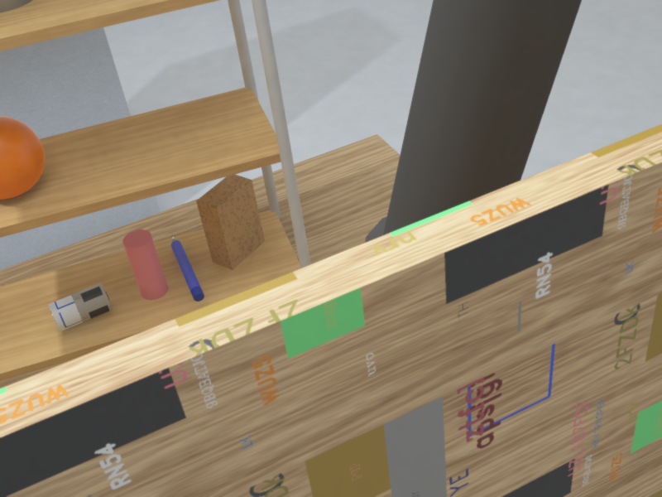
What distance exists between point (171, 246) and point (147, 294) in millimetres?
86

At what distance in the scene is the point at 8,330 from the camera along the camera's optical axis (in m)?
0.920

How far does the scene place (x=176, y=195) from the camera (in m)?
2.356

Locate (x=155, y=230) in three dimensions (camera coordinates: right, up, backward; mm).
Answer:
(-228, 23, -1053)

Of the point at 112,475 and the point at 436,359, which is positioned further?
the point at 436,359

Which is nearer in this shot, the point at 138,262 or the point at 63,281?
the point at 138,262

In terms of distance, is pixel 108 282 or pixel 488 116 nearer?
pixel 488 116

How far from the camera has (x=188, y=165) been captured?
0.815 metres

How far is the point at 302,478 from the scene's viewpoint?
31.2 cm

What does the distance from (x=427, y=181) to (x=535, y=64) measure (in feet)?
0.326

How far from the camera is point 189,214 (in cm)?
107.2

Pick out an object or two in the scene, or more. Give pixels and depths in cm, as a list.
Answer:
- battery (80, 306): 89.5 cm
- cylinder (146, 264): 90.0 cm
- marker (187, 270): 94.6 cm
- box (231, 220): 92.6 cm

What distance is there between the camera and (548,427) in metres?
0.374

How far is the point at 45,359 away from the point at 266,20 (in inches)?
17.21

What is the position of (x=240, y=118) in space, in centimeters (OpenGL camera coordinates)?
(-9.8, 14.1, -87.8)

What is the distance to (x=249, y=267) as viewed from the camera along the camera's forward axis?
3.138ft

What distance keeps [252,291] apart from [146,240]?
0.641 metres

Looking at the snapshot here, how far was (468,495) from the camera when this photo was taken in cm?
37.6
